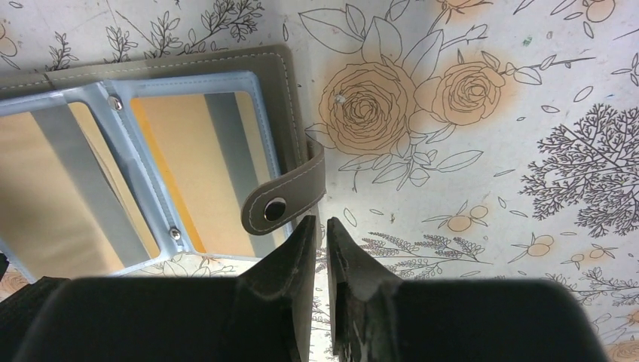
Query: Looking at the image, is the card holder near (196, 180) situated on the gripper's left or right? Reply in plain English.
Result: The card holder near (196, 180)? left.
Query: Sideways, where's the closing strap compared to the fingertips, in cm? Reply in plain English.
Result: Best guess: 1.4 cm left.
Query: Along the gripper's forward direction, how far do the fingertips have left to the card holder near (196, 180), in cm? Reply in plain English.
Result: Something like 1.6 cm.
